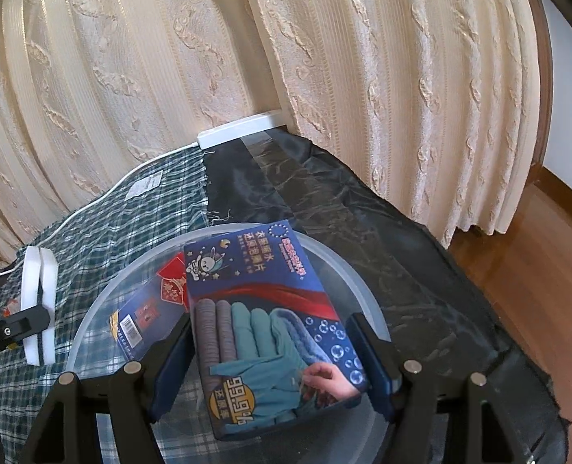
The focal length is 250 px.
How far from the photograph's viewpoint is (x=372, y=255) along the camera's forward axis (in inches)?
7.41

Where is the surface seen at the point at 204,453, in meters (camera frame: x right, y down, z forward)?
(-0.047, 0.131, 0.099)

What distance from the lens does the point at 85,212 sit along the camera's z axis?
0.426m

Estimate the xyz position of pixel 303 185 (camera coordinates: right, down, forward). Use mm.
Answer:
(21, -54, 287)

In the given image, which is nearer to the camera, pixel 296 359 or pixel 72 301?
pixel 296 359

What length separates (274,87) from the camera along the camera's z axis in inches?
17.90

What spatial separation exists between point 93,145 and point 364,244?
1.805 ft

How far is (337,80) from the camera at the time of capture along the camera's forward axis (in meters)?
0.430

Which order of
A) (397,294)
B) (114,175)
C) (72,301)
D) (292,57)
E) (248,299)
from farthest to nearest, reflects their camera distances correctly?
(114,175) → (292,57) → (72,301) → (397,294) → (248,299)

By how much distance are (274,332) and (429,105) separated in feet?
2.098

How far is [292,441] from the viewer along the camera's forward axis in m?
0.101

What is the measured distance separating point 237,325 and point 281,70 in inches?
15.73

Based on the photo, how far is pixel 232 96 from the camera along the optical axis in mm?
465

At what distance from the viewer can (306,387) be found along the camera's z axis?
7.5 cm

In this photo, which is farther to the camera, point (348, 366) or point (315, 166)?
point (315, 166)

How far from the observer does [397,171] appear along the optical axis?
661 mm

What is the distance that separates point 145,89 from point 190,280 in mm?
465

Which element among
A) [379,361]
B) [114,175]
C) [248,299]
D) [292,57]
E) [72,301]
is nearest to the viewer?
[379,361]

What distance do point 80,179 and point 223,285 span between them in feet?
1.866

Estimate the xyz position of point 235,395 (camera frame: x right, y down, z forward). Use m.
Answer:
(-0.017, 0.057, 0.072)

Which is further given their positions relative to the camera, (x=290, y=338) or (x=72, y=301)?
(x=72, y=301)

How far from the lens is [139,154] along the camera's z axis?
45.8cm

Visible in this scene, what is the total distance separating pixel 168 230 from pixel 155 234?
0.77 inches
